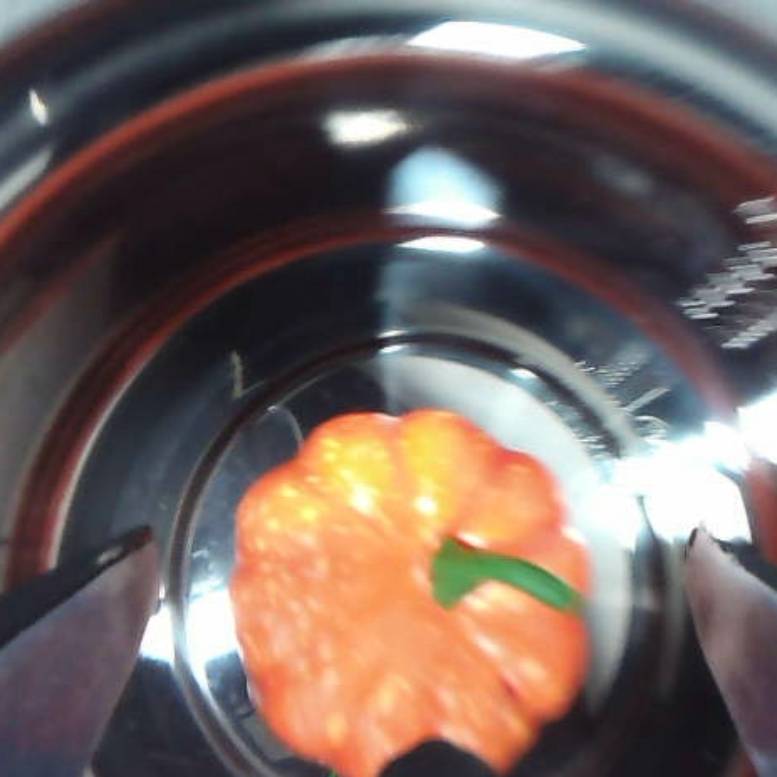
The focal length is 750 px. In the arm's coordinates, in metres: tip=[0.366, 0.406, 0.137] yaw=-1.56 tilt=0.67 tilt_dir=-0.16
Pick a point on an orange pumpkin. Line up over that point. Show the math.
Orange pumpkin: pixel (380, 638)
Going straight down, the gripper lands at: (417, 550)
Gap right in the picture ≈ -0.009 m
Gap up in the picture ≈ -0.016 m
Picture right, in the arm's axes = (cos(yaw), sin(yaw)) = (cos(-1.56), sin(-1.56)) = (0.011, -1.000)
Picture up, in the arm's axes = (-sin(yaw), cos(yaw)) = (1.000, 0.011)
Move = gap right × picture right + gap up × picture up = -0.009 × (0.011, -1.000) + (-0.016) × (1.000, 0.011) = (-0.016, 0.009) m
New position = tip + move = (0.366, 0.406) + (-0.016, 0.009) = (0.350, 0.415) m
Length of the move = √((-0.016)² + 0.009²) = 0.018 m
Already lined up (within 0.02 m)? 0.018 < 0.02, so yes
